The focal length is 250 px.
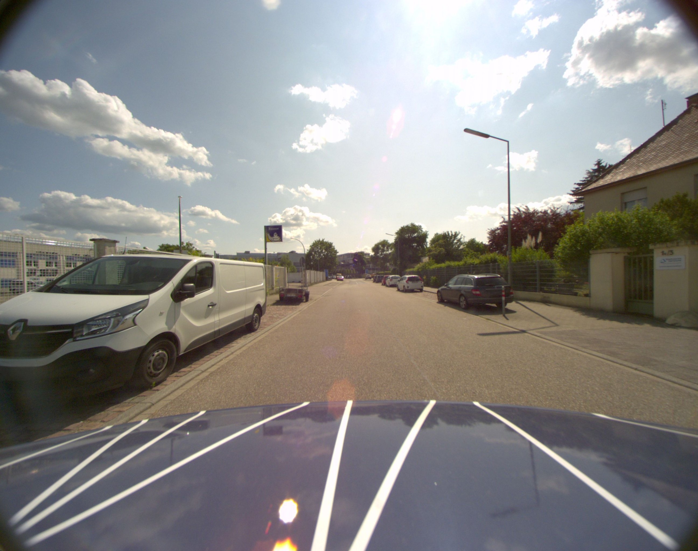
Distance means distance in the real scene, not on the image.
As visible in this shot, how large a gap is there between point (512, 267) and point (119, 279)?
15511 mm

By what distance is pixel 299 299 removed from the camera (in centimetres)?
1641

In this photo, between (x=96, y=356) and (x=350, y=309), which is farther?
(x=350, y=309)

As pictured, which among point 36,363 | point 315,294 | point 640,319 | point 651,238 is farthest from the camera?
point 315,294

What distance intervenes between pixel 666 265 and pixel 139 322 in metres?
11.9

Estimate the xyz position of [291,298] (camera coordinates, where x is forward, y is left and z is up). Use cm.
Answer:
(1625, 393, -136)

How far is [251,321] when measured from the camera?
656 cm

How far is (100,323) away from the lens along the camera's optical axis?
9.61 feet

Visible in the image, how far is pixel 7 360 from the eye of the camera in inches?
101

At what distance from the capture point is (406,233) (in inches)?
1857

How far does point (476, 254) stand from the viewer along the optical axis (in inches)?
2028

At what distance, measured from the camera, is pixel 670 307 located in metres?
6.59

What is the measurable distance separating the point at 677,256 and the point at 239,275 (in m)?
11.3

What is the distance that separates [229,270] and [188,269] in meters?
1.29

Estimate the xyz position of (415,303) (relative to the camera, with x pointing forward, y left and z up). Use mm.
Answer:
(13568, -3622, -1392)

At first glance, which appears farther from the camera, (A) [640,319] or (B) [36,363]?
(A) [640,319]

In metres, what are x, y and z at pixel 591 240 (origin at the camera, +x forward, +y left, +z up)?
(8.85, -8.72, 1.36)

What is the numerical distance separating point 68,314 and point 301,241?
3608cm

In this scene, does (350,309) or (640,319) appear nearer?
(640,319)

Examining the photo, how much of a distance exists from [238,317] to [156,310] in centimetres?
242

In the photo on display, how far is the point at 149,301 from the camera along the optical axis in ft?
11.4

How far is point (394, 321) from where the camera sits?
28.0 feet

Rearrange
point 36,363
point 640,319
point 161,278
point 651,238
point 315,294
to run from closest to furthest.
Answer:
point 36,363
point 161,278
point 640,319
point 651,238
point 315,294
